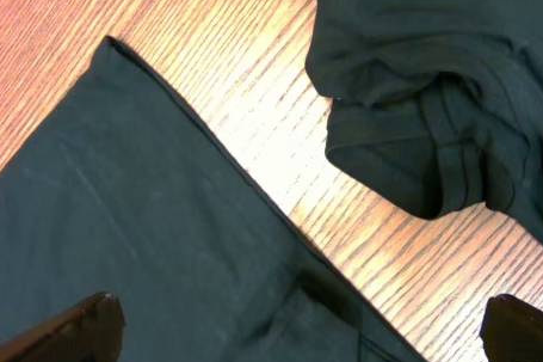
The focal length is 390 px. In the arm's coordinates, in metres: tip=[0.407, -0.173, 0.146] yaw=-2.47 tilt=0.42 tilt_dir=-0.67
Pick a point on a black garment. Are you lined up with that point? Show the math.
Black garment: at (123, 209)
Spot straight below the gripper: (327, 221)
Gap right in the image ≈ -0.139 m
Gap up in the image ≈ 0.004 m
Image right, in the arm's axes = (cos(yaw), sin(yaw)) = (cos(-2.47), sin(-2.47)) = (-0.783, -0.622)
Image up, in the arm's axes = (-sin(yaw), cos(yaw)) = (0.622, -0.783)
Move = gap right × image right + gap up × image up = -0.139 × (-0.783, -0.622) + 0.004 × (0.622, -0.783) = (0.111, 0.083) m
Goal = tip + move = (0.407, -0.173) + (0.111, 0.083) = (0.518, -0.090) m
Length of the move = √(0.111² + 0.083²) = 0.139 m
Lined up (within 0.02 m)? 0.139 ≥ 0.02, so no
